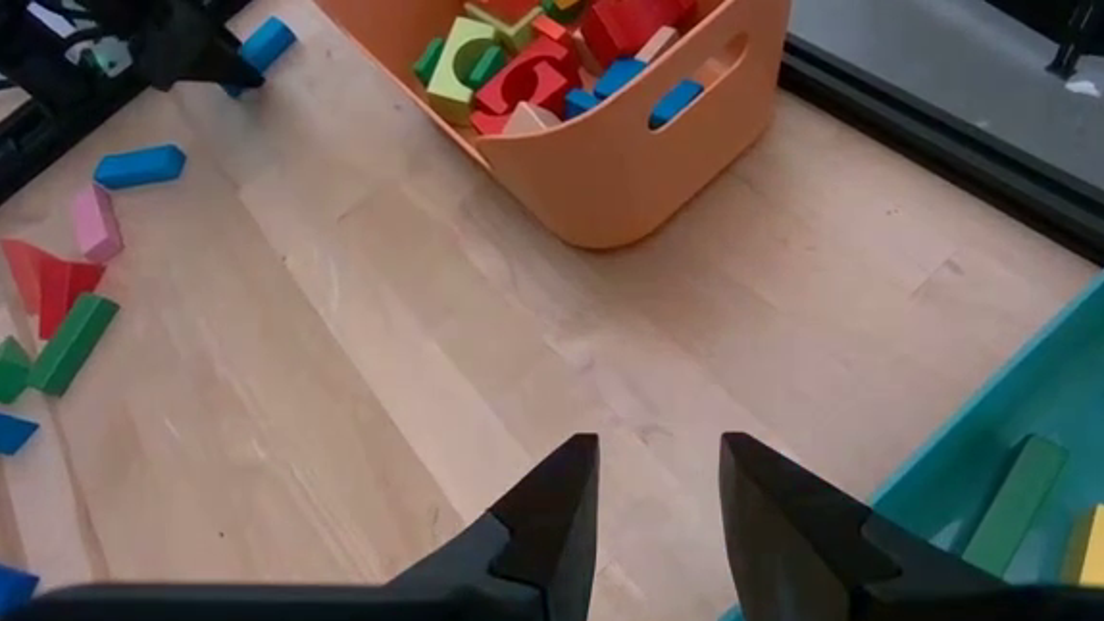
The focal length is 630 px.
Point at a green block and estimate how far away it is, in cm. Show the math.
Position in the image: (68, 348)
Edges: (42, 388), (102, 299)
Span in the image = √((102 − 42)² + (388 − 299)²) = 107 px
Physical span ≈ 7.1 cm
Depth = focal length × physical span ÷ span in the image = 630 × 7.1 ÷ 107 = 41.8 cm
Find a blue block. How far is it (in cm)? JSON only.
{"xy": [145, 166], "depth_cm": 49.6}
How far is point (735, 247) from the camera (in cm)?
33.6
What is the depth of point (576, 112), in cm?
36.8
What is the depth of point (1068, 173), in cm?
28.1
